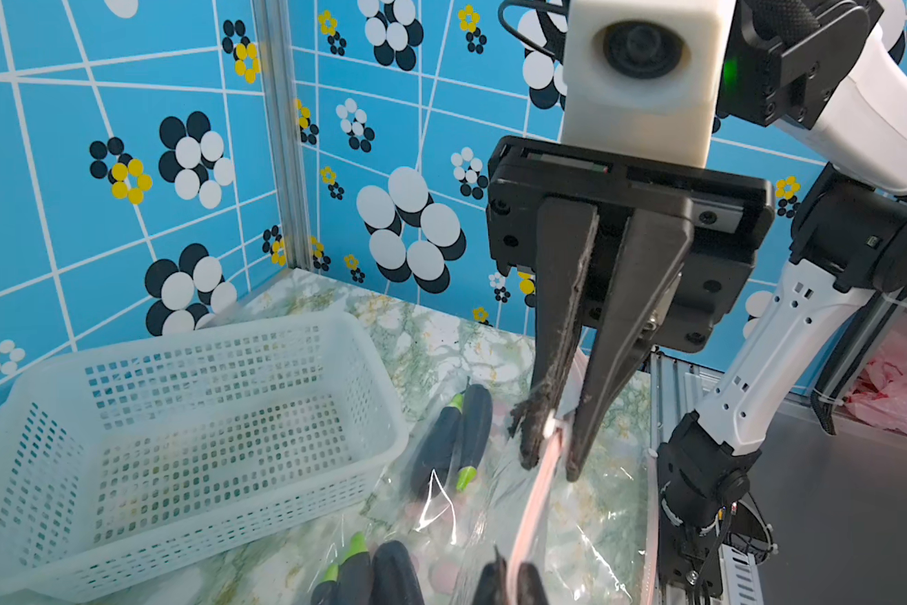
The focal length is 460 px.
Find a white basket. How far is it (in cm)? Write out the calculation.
Position in the image: (164, 449)
Edges: (124, 344), (202, 558)
Apparent size = √((202 - 124)² + (558 - 344)²) = 228 px
Physical size ≈ 25.5 cm
Distance from the camera = focal length · physical size / apparent size = 460 · 25.5 / 228 = 51.4 cm
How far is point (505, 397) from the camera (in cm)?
73.4
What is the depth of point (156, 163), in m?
0.639
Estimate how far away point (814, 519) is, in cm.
63.6
